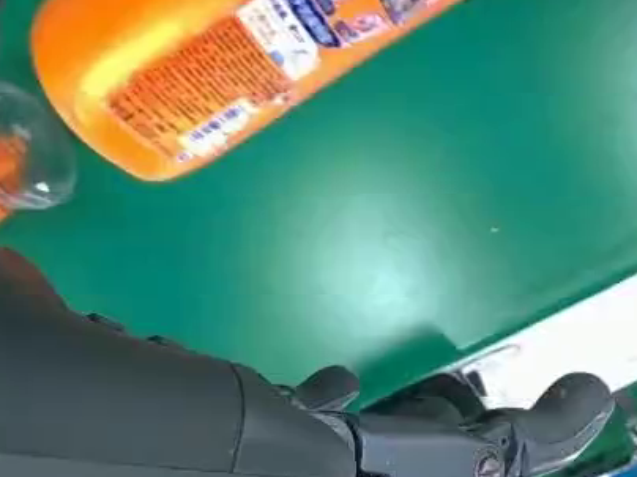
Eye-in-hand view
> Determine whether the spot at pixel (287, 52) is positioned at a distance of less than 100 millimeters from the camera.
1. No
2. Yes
1
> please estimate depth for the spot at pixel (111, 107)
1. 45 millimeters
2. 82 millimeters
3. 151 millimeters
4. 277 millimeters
4
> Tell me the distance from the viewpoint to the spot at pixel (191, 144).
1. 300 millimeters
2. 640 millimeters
1
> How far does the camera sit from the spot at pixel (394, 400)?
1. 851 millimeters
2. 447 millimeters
1
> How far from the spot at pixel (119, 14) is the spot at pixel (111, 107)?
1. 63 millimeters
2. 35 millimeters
2
